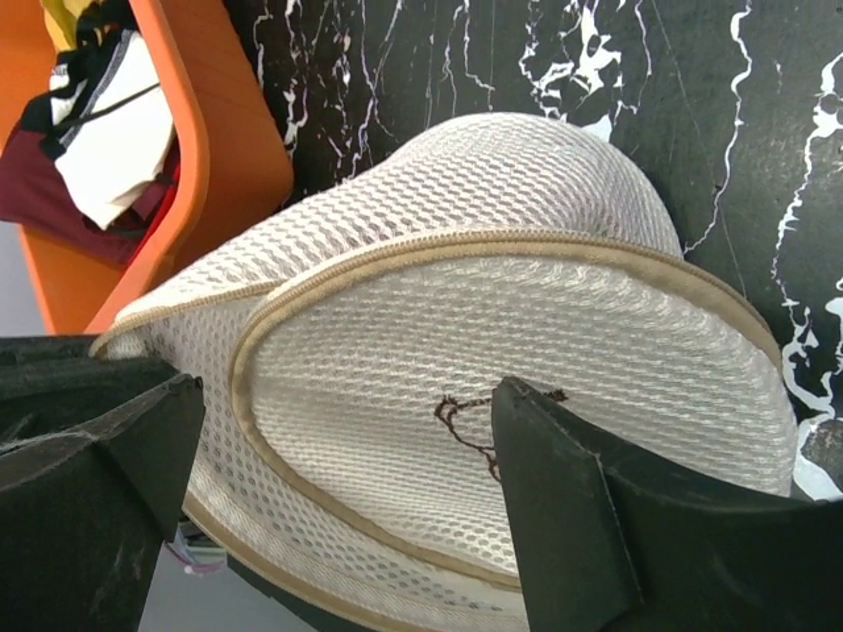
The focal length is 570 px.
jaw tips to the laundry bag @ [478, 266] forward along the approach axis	0.009 m.
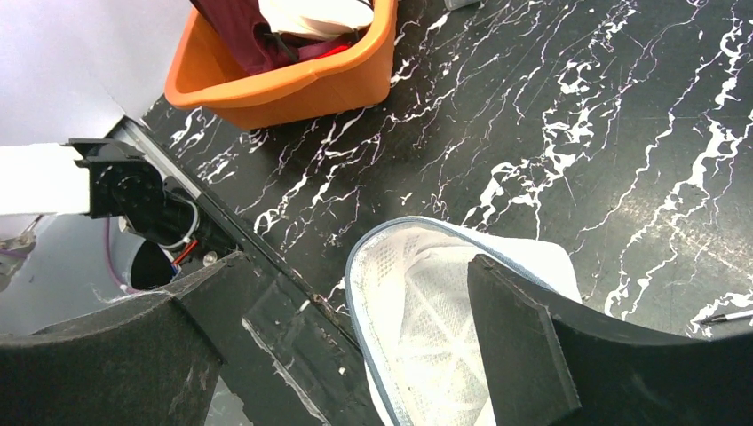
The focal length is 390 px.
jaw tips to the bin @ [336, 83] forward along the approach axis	0.281 m.
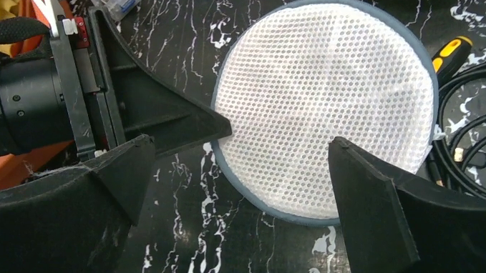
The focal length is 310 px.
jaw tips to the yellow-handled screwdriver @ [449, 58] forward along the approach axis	0.143 m.
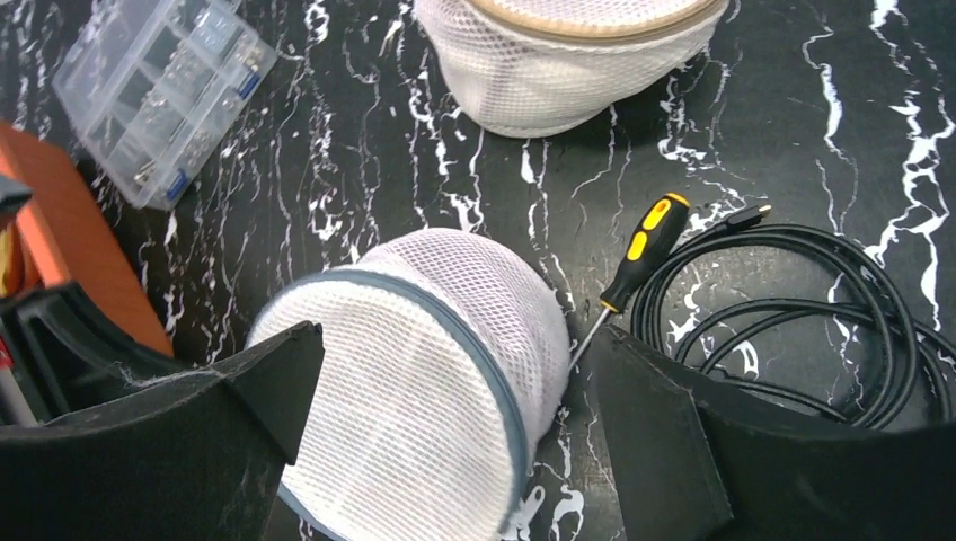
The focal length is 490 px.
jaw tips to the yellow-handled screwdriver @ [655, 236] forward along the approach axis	0.133 m.
